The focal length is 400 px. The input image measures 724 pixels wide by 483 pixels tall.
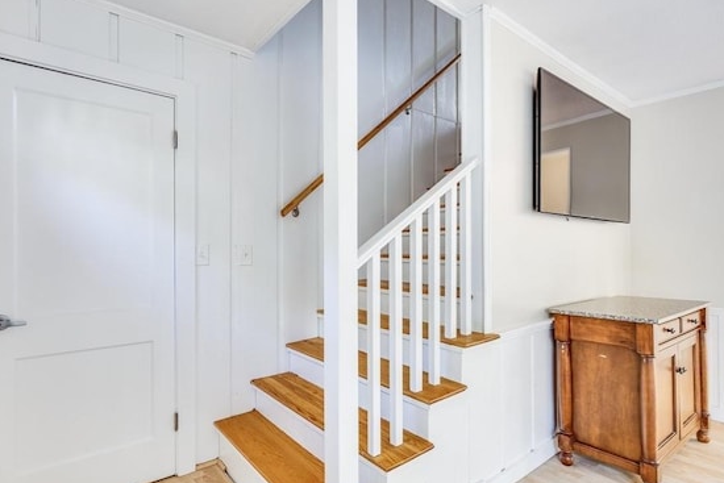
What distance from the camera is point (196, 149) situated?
2108 mm

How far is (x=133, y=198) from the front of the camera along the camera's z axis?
6.29ft

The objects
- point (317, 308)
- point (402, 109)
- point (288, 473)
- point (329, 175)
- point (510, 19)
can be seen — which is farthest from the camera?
point (402, 109)

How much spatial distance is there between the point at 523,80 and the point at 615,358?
5.04 ft

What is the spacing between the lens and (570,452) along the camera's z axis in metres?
2.24

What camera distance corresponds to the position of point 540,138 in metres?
2.19

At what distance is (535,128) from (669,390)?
156 centimetres

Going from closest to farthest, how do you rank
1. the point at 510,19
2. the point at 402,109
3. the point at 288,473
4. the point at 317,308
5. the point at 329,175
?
the point at 329,175
the point at 288,473
the point at 510,19
the point at 317,308
the point at 402,109

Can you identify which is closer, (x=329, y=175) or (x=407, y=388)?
(x=329, y=175)

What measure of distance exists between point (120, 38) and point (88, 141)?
51 centimetres

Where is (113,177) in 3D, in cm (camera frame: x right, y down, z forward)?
(-117, -30, 187)

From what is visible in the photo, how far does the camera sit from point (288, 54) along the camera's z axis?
8.06 ft

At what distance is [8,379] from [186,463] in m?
0.90

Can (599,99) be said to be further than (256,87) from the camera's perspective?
Yes

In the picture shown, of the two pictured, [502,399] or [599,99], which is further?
[599,99]

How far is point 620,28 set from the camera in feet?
7.11

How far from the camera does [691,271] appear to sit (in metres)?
3.02

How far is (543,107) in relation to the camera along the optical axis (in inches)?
86.3

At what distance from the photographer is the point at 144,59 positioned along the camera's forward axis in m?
1.95

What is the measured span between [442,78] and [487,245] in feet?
6.12

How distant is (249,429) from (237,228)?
108 cm

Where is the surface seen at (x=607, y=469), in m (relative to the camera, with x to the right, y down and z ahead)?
(1.33, 1.24, 2.21)

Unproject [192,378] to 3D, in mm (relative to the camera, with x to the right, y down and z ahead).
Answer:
(-888, 718, 2062)
